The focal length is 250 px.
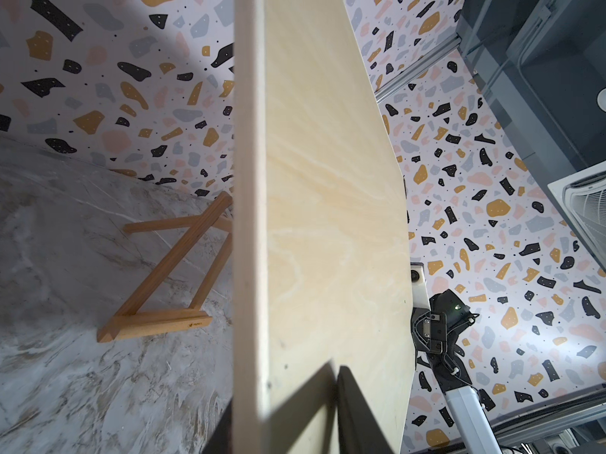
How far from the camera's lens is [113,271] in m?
0.43

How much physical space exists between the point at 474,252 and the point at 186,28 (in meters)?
0.92

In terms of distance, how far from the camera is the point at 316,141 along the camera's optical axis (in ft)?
0.27

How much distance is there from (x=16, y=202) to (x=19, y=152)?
9.0 centimetres

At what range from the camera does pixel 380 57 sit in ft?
2.32

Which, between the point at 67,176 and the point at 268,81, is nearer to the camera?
the point at 268,81

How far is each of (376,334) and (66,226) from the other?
49.0 centimetres

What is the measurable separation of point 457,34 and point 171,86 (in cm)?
84.3

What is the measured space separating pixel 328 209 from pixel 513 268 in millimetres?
952

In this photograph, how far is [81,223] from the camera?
0.42 meters

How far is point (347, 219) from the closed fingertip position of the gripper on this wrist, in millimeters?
63

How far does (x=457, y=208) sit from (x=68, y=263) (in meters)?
0.97

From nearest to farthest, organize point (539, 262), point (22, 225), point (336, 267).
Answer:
point (336, 267) < point (22, 225) < point (539, 262)

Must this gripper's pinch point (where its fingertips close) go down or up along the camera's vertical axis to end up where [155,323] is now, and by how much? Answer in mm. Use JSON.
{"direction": "down", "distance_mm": 89}

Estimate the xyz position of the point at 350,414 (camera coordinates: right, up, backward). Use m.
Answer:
(0.013, -0.048, -0.068)

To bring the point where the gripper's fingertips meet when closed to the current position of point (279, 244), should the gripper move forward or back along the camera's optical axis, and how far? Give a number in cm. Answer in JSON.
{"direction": "back", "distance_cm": 3.1}

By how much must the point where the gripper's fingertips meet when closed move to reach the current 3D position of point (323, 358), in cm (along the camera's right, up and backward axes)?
(0.8, 1.4, 1.2)

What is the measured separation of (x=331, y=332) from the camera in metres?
0.09

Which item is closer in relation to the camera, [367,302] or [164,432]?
[367,302]

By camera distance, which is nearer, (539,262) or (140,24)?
(140,24)

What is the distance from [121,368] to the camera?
14.38 inches

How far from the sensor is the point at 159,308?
1.551 feet

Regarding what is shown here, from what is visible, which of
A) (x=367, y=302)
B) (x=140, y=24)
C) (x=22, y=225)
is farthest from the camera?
(x=140, y=24)

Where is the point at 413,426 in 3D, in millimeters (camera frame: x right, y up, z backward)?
(377, -641, -854)

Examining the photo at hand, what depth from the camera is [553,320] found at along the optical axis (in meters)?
0.75

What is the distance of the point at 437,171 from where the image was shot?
0.85 m

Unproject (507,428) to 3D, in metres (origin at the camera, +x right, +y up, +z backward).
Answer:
(0.614, -0.568, -0.751)
